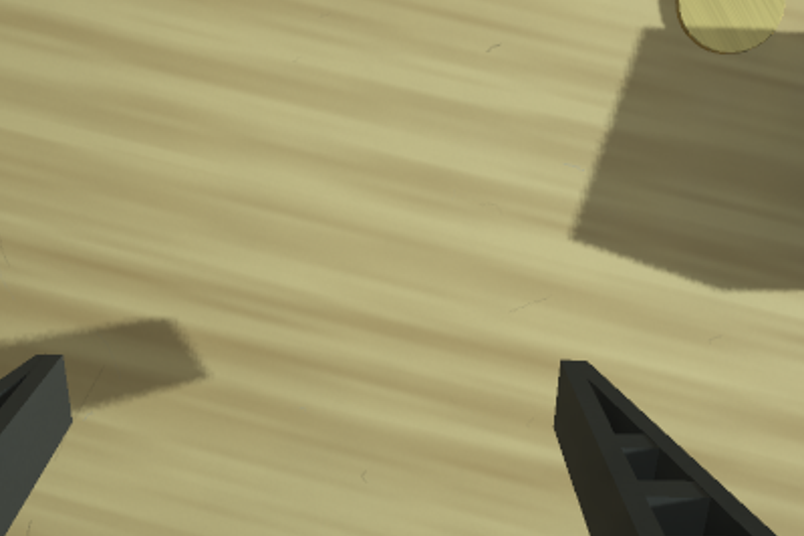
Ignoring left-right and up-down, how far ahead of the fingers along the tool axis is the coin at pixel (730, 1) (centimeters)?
5.6 centimeters from the fingertips.
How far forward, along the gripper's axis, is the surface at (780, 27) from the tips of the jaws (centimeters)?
5.6 centimeters.
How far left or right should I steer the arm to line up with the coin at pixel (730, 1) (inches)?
Looks like 3.3 inches right.
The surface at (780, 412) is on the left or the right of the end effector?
Pretty sure it's right.
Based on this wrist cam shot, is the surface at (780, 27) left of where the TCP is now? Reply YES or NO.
NO
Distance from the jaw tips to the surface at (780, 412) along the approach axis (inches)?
About 1.2 inches, forward only.
